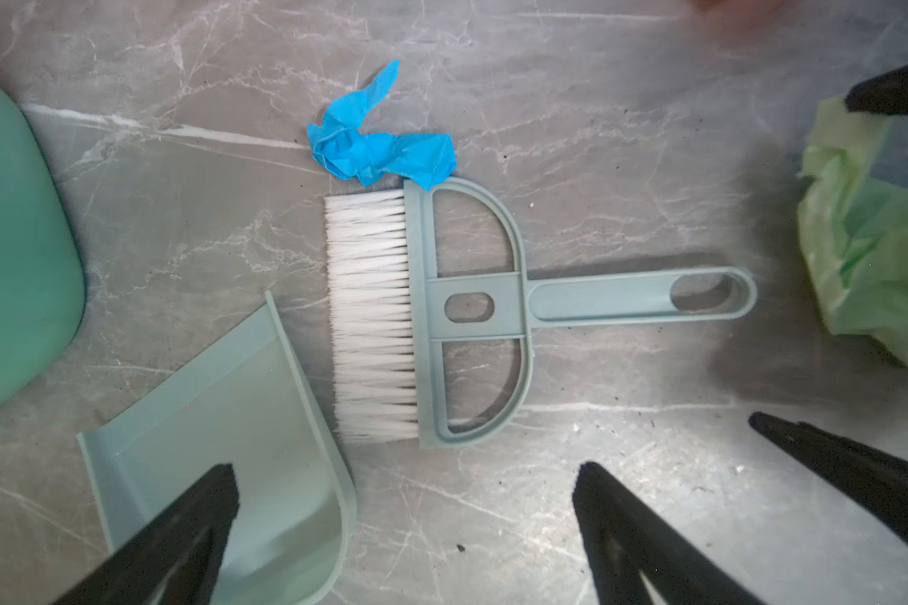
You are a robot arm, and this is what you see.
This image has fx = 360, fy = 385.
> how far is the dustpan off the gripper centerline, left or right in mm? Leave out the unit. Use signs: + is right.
-81
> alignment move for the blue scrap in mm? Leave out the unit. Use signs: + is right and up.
[-11, 65]
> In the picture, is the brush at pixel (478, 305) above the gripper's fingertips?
yes
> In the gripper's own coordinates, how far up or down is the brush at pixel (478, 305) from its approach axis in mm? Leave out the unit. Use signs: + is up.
9
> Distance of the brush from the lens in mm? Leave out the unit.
156
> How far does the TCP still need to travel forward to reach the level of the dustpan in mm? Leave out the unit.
71
